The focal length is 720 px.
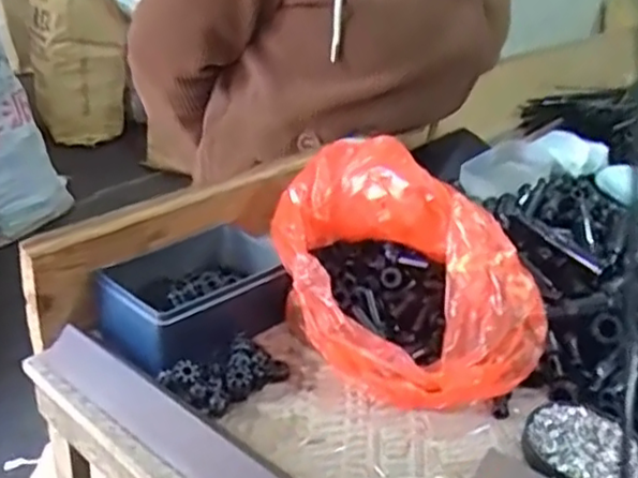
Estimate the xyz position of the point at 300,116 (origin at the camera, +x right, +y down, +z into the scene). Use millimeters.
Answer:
(-20, -136, 802)

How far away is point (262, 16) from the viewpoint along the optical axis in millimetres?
781

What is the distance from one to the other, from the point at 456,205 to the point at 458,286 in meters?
0.071

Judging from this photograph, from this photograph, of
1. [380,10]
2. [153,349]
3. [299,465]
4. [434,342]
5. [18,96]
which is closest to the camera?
[299,465]

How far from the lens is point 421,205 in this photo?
2.066 feet

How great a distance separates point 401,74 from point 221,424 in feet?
1.478

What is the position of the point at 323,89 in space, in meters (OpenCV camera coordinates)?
(0.005, -0.163, 0.791)

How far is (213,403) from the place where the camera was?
1.764 ft

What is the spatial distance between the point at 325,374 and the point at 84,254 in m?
0.221

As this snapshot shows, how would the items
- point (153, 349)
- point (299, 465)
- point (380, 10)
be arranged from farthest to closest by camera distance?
point (380, 10), point (153, 349), point (299, 465)

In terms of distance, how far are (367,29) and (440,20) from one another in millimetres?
84

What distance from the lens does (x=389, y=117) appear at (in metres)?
0.842

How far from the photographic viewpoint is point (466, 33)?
0.817 m

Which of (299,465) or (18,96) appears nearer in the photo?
(299,465)

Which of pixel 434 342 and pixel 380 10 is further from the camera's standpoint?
pixel 380 10

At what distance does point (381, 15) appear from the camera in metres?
0.768

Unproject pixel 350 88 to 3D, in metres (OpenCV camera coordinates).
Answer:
(0.034, -0.165, 0.796)

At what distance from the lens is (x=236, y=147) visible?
811 mm

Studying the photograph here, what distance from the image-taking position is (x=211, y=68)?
844mm

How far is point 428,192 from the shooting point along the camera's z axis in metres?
0.625

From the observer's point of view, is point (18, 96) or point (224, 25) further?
point (18, 96)

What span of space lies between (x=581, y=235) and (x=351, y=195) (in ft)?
0.730

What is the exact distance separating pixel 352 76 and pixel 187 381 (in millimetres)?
396
